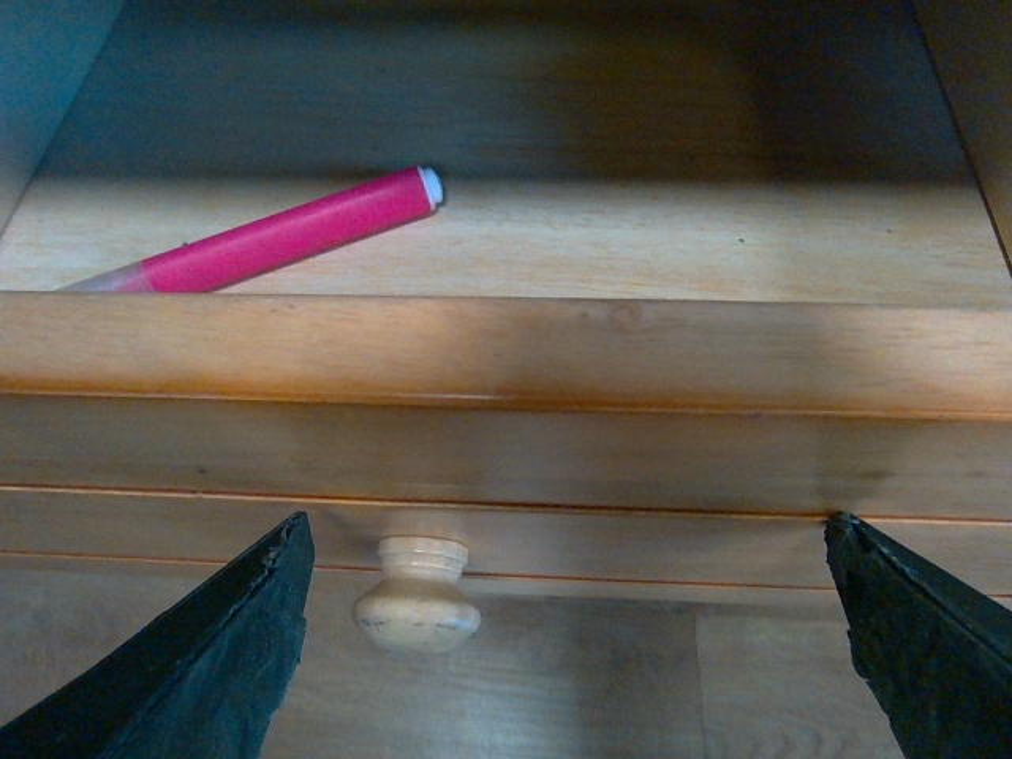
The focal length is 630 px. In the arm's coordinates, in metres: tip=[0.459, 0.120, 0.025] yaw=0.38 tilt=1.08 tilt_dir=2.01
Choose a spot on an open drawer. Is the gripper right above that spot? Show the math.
Open drawer: at (506, 356)
Where the gripper would land: (556, 528)
Gap right in the image ~ -0.005 m
Gap up in the image ~ 0.007 m
Image right, in the arm's axes = (cos(yaw), sin(yaw)) = (cos(0.38), sin(0.38)) = (0.929, 0.371)
Image up, in the arm's axes = (-sin(yaw), cos(yaw)) = (-0.371, 0.929)
Move = gap right * image right + gap up * image up = -0.005 * (0.929, 0.371) + 0.007 * (-0.371, 0.929) = (-0.007, 0.005) m
Goal = tip + move = (0.459, 0.120) + (-0.007, 0.005) = (0.452, 0.125) m
Distance to move = sqrt((-0.007)**2 + 0.005**2) = 0.009 m
Lined up (within 0.02 m)? 0.009 < 0.02, so yes
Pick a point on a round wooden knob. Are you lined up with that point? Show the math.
Round wooden knob: at (415, 590)
Where the gripper would land: (556, 528)
Gap right in the image ~ -0.024 m
Gap up in the image ~ -0.008 m
Image right, in the arm's axes = (cos(yaw), sin(yaw)) = (cos(0.38), sin(0.38)) = (0.929, 0.371)
Image up, in the arm's axes = (-sin(yaw), cos(yaw)) = (-0.371, 0.929)
Move = gap right * image right + gap up * image up = -0.024 * (0.929, 0.371) + (-0.008) * (-0.371, 0.929) = (-0.019, -0.016) m
Goal = tip + move = (0.459, 0.120) + (-0.019, -0.016) = (0.440, 0.104) m
Distance to move = sqrt((-0.019)**2 + (-0.016)**2) = 0.025 m
Lined up (within 0.02 m)? 0.025 >= 0.02, so no
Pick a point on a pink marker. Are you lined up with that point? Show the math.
Pink marker: at (271, 237)
Where the gripper would land: (556, 528)
Gap right in the image ~ -0.078 m
Gap up in the image ~ 0.095 m
Image right, in the arm's axes = (cos(yaw), sin(yaw)) = (cos(0.38), sin(0.38)) = (0.929, 0.371)
Image up, in the arm's axes = (-sin(yaw), cos(yaw)) = (-0.371, 0.929)
Move = gap right * image right + gap up * image up = -0.078 * (0.929, 0.371) + 0.095 * (-0.371, 0.929) = (-0.108, 0.059) m
Goal = tip + move = (0.459, 0.120) + (-0.108, 0.059) = (0.351, 0.179) m
Distance to move = sqrt((-0.108)**2 + 0.059**2) = 0.123 m
Lined up (within 0.02 m)? 0.123 >= 0.02, so no
